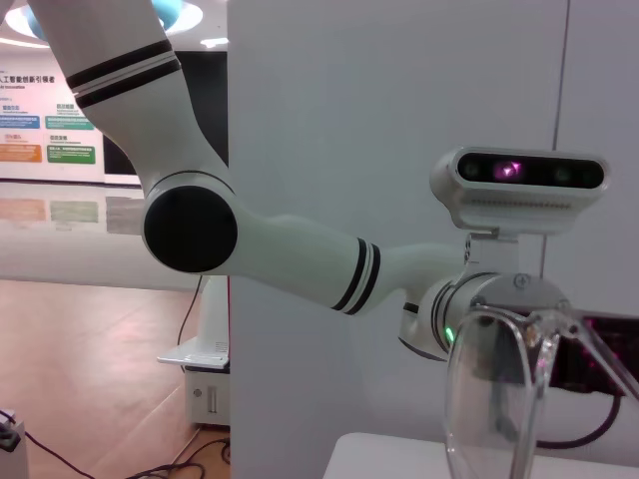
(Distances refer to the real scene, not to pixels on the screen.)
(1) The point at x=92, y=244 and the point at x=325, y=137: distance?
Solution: 377.9 centimetres
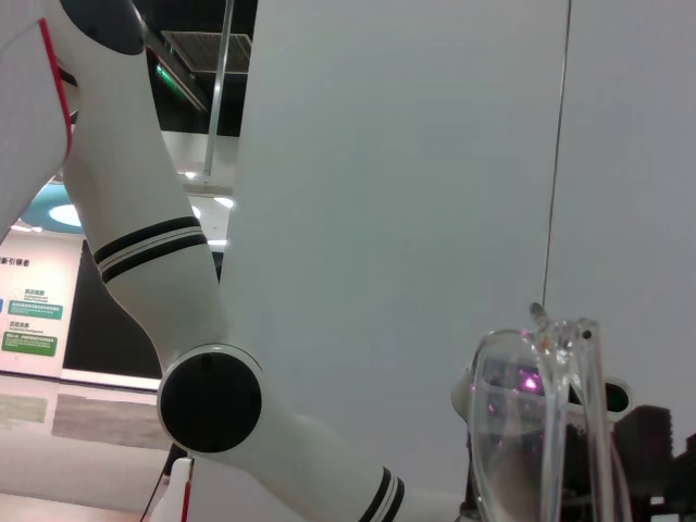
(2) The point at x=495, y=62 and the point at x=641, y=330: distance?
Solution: 34.7 centimetres
